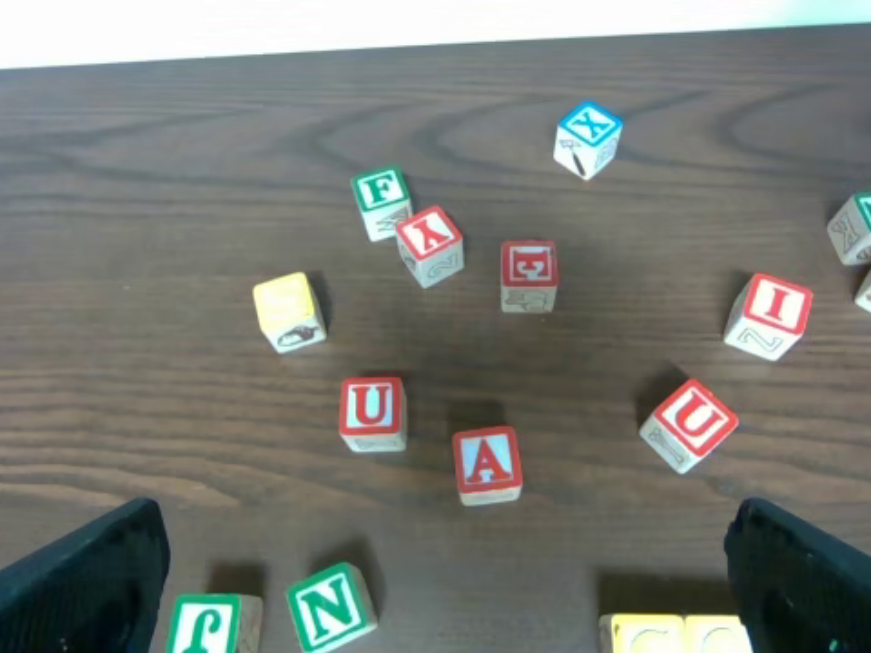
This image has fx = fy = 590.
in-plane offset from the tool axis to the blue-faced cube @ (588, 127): right 9.3 centimetres, then up 2.2 centimetres
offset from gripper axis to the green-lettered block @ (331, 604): left 4.7 centimetres, then down 14.7 centimetres
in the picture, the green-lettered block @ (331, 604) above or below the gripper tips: below
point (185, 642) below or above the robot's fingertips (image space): below
